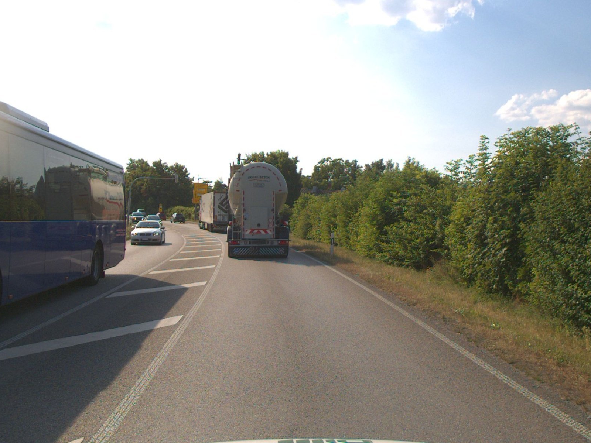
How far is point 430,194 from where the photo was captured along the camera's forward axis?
59.2 ft

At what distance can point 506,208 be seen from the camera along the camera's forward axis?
1255 cm

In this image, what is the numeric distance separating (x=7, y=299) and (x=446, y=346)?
6145mm

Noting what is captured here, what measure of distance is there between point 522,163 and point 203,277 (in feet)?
28.1

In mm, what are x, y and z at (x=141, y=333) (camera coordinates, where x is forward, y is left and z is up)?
(8055, 2084, -1445)

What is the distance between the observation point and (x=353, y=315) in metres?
9.79

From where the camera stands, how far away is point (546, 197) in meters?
10.7

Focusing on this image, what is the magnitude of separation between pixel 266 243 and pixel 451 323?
602 inches

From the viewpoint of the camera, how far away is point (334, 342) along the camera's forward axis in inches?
300

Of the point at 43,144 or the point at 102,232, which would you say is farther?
the point at 102,232

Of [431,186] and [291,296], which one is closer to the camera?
[291,296]

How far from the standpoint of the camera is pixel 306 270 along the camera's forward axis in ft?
59.9

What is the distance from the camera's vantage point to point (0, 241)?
8162 mm

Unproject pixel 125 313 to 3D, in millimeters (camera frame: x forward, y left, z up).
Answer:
(9773, 2789, -1435)

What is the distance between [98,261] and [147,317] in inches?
194

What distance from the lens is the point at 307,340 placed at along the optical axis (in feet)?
25.4

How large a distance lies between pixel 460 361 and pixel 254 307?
4.57 m

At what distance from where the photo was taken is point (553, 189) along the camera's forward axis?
10.2 metres

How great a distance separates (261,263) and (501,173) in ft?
33.4

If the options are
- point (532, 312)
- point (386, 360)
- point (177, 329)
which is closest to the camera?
point (386, 360)

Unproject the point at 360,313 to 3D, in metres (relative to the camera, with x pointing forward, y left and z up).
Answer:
(9.97, -1.09, -1.47)

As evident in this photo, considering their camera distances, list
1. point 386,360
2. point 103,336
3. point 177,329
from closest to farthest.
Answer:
point 386,360, point 103,336, point 177,329

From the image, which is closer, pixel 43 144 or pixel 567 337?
pixel 567 337
